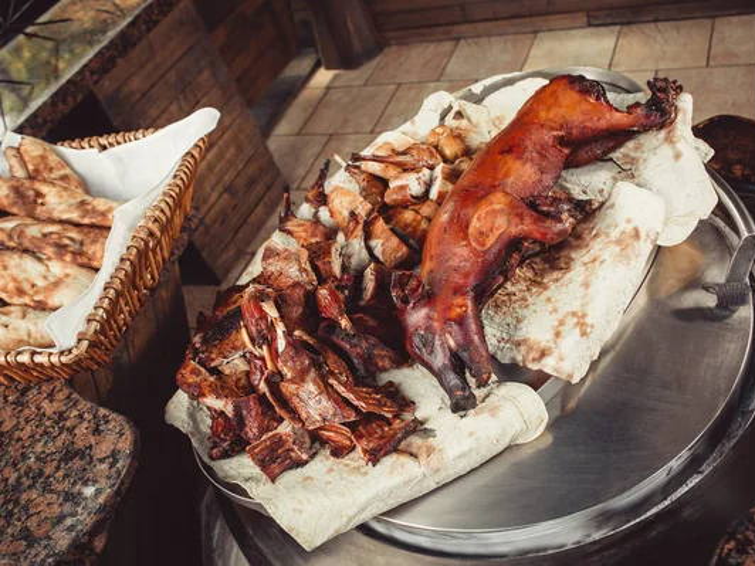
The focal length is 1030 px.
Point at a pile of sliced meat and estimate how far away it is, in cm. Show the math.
Position in the image: (322, 317)
Opposite edges: (249, 456), (439, 126)
Apparent size = √((439 - 249)² + (456 - 126)²) = 381 px
Real size ≈ 44.4 cm
Depth = focal length · real size / apparent size = 1030 · 44.4 / 381 = 120.0 cm
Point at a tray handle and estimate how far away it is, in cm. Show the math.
Position in the image: (741, 253)
Opposite edges: (711, 168), (735, 309)
Apparent size = √((735 - 711)² + (309 - 168)²) = 143 px
Real size ≈ 16.5 cm
Depth = focal length · real size / apparent size = 1030 · 16.5 / 143 = 118.8 cm
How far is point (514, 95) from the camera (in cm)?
148.2
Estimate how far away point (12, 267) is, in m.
1.37
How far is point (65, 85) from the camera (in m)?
1.81
